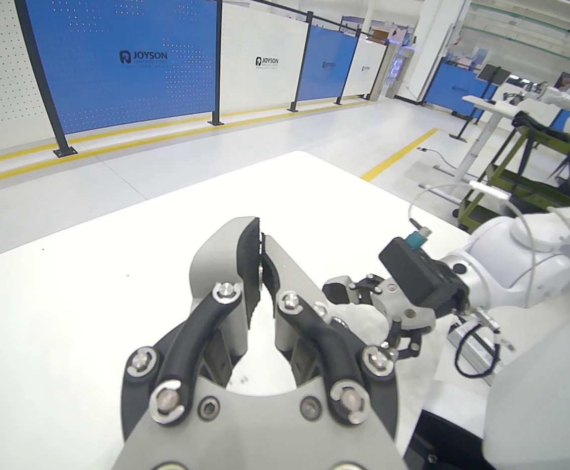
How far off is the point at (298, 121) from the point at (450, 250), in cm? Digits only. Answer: 292.1
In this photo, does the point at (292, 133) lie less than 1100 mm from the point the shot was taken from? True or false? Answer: False
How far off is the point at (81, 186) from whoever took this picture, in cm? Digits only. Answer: 137.4
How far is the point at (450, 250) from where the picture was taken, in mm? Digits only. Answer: 588
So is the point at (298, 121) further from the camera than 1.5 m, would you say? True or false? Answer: True
